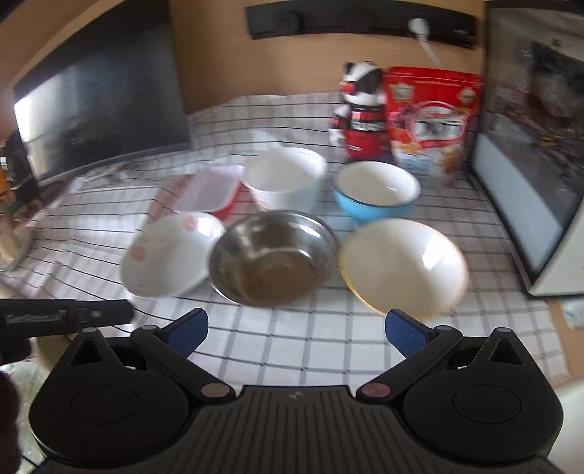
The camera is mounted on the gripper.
The real-world distance between the spot at (479,199) and the spot at (246,330) is approximately 51.6 cm.
Taking depth into account, the spot at (255,311) and the spot at (183,155) are 50.5 cm apart.
Of the two, the spot at (128,283) and the spot at (202,245), the one nearest the camera is the spot at (128,283).
The depth offset of the spot at (479,199) relative to the spot at (366,345) is 18.6 cm.
The camera sees the spot at (183,155) at a depth of 64.8 cm.
